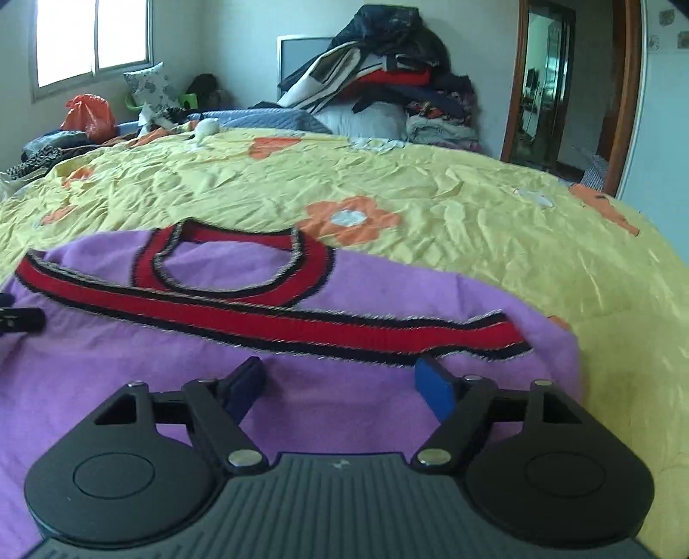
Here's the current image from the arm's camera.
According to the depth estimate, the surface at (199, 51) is 2165 mm from the camera.
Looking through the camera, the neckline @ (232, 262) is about 226 mm away.
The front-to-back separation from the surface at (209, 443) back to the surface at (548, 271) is 175 mm.
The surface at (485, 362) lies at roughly 147 mm from the camera.
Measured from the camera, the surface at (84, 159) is 534 mm away.
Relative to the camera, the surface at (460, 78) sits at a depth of 1596 mm.
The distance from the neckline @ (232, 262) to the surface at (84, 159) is 670 mm.
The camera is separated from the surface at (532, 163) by 3065 mm.
